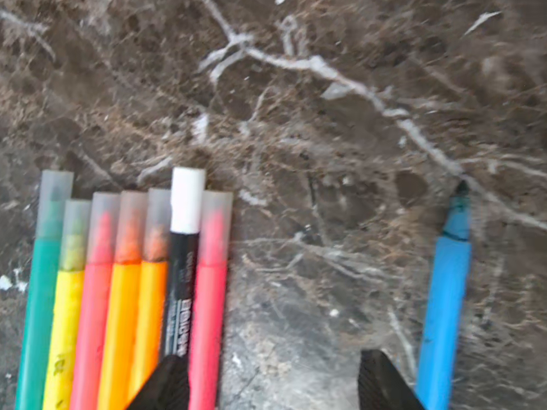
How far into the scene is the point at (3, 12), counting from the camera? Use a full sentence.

The camera sees the point at (3, 12) at a depth of 22.1cm.

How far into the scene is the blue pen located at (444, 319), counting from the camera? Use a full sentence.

The camera sees the blue pen located at (444, 319) at a depth of 17.6cm.

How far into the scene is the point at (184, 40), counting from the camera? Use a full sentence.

The camera sees the point at (184, 40) at a depth of 20.3cm.

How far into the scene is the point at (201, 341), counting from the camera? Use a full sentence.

The camera sees the point at (201, 341) at a depth of 19.8cm.

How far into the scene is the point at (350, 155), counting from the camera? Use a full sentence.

The camera sees the point at (350, 155) at a depth of 19.2cm.

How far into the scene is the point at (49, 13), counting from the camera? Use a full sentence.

The camera sees the point at (49, 13) at a depth of 21.6cm.

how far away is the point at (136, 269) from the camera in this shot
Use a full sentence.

The point at (136, 269) lies at roughly 20.4cm from the camera.

